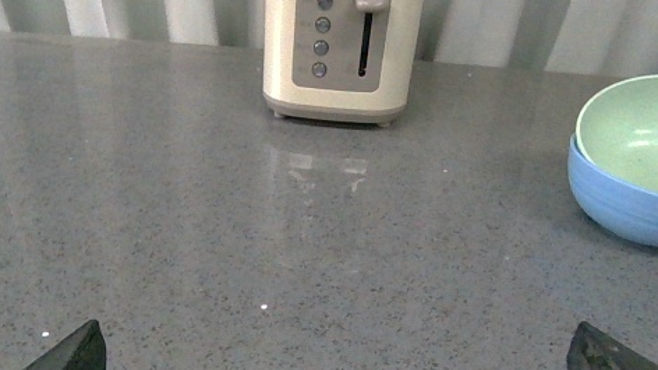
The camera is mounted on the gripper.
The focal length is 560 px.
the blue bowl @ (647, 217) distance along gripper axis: 24cm.
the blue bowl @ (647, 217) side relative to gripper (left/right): Right.
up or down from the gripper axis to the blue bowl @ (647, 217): Down.
